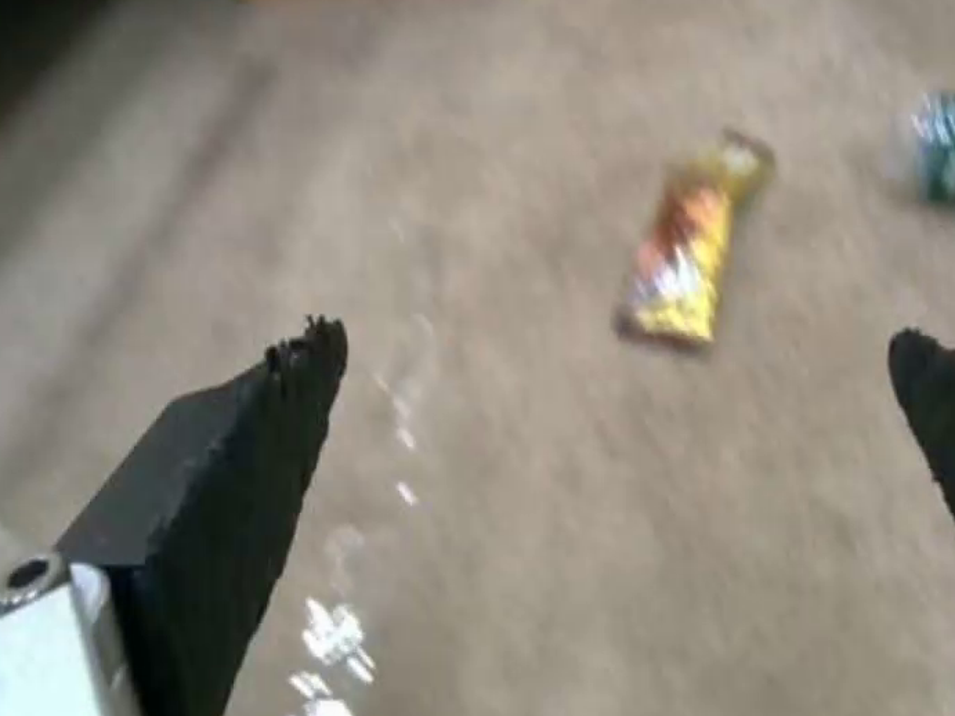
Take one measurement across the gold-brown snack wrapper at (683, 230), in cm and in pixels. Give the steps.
Real span ≈ 6.6 cm
Edges: (652, 220), (729, 246)
Span in the image = sqrt((729 - 652)^2 + (246 - 220)^2) = 81 px
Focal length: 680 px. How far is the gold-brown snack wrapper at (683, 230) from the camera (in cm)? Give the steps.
Depth = focal length * real span / span in the image = 680 * 6.6 / 81 = 55.4 cm
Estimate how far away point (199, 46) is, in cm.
86.9
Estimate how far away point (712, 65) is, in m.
0.690
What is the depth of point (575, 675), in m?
0.398
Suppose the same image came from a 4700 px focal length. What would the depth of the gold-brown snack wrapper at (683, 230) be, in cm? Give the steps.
Depth = focal length * real span / span in the image = 4700 * 6.6 / 81 = 383.0 cm
